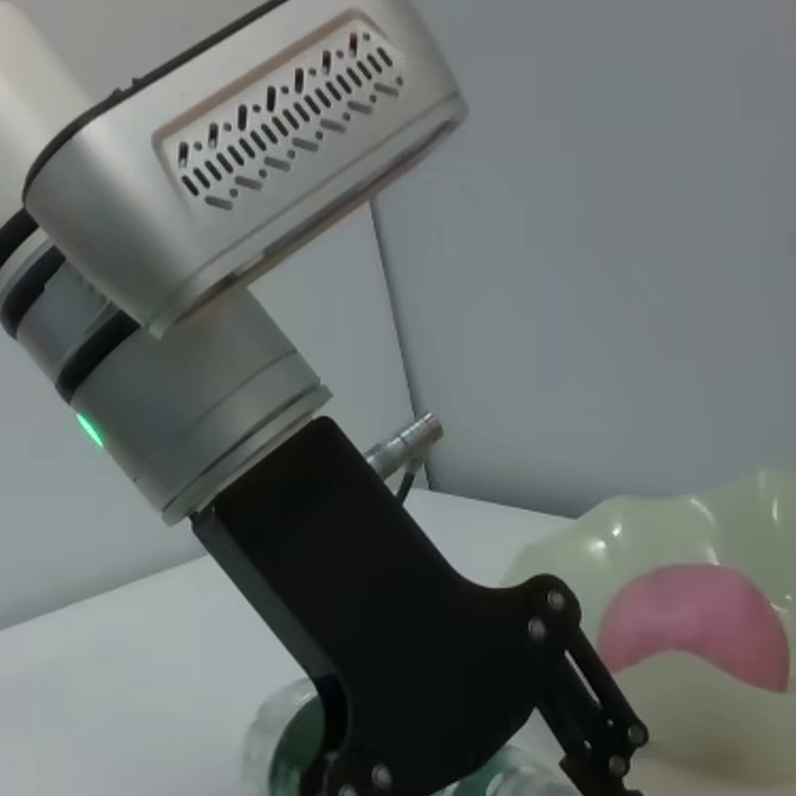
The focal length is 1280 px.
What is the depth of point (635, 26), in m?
0.65
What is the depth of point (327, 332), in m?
0.94
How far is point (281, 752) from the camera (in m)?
0.42
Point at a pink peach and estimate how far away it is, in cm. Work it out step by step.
Location: (688, 625)
Endpoints: (605, 611), (786, 633)
Span in pixels = sqrt((786 - 605)^2 + (633 - 611)^2) = 182 px
Real span ≈ 6.7 cm
Distance = focal length * real span / span in pixels = 1280 * 6.7 / 182 = 47.1 cm
